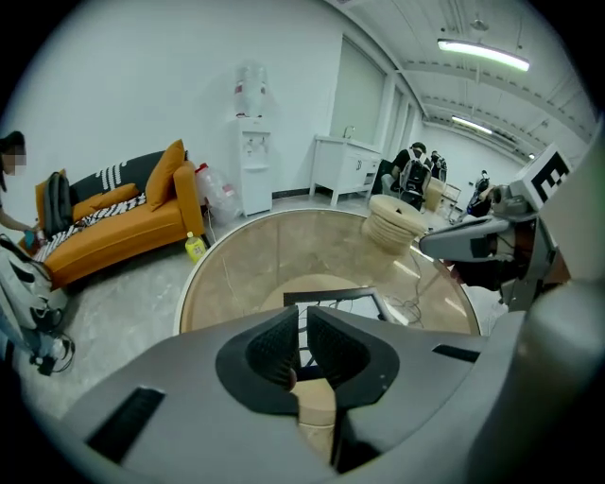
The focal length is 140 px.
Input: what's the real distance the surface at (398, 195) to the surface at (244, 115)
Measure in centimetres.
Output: Approximately 194 centimeters.
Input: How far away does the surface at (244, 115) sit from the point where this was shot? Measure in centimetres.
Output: I'd estimate 90 centimeters.
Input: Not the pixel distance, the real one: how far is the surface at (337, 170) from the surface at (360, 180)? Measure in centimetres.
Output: About 52 centimeters apart.
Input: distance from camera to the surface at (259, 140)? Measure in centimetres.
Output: It's 103 centimeters away.
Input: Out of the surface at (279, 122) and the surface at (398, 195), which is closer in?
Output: The closer one is the surface at (279, 122).
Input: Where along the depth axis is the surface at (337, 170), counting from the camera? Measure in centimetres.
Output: Estimated at 159 centimeters.
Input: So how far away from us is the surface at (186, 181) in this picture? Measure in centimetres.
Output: I'd say 59 centimeters.
